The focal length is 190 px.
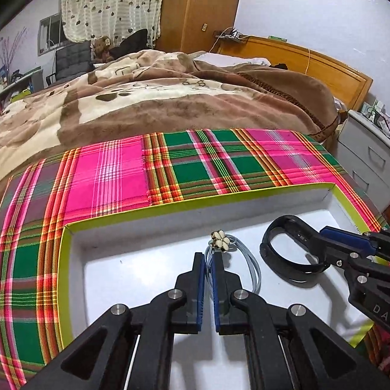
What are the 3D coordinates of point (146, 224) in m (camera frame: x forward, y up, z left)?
(0.135, -0.022, 0.037)

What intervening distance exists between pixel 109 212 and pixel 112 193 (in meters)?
0.023

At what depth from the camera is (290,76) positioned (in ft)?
2.064

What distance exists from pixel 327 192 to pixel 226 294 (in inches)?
7.37

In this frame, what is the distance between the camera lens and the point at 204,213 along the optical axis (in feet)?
0.480

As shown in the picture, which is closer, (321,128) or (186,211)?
(186,211)

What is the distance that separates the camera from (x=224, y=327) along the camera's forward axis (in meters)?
0.060

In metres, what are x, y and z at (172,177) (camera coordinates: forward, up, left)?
(0.201, 0.019, 0.026)

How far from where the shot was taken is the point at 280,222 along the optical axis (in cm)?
15.2

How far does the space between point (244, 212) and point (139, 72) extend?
3.029 ft

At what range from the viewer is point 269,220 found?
0.167m

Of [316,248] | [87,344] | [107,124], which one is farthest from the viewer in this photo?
[107,124]

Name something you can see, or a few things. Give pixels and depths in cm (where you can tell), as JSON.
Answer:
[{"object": "black band", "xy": [275, 228]}, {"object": "grey hair tie", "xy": [256, 270]}, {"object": "grey drawer cabinet", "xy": [371, 162]}, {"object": "cream flower charm", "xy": [220, 240], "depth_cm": 13.6}, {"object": "brown blanket", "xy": [153, 99], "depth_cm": 51.0}]

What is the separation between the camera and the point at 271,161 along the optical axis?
9.60 inches

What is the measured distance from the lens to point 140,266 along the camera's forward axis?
12.9 cm

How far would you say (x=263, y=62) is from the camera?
1074mm

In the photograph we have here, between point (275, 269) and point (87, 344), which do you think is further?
point (275, 269)
